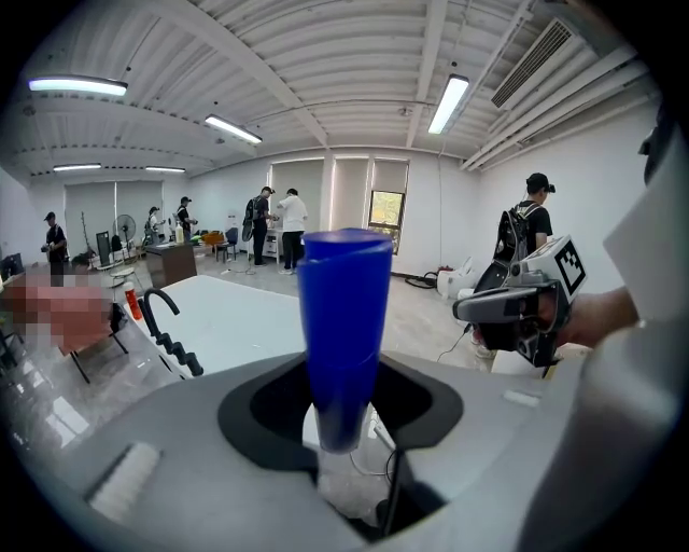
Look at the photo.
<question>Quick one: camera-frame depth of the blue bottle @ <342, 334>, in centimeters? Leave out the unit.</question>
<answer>5.8</answer>
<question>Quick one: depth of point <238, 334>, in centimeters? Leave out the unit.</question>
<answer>118.9</answer>
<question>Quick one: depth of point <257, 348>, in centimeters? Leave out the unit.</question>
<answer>115.2</answer>
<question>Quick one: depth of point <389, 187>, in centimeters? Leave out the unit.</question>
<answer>330.6</answer>
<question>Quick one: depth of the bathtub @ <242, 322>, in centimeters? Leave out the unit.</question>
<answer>115.9</answer>
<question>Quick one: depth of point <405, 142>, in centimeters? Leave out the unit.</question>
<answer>262.8</answer>
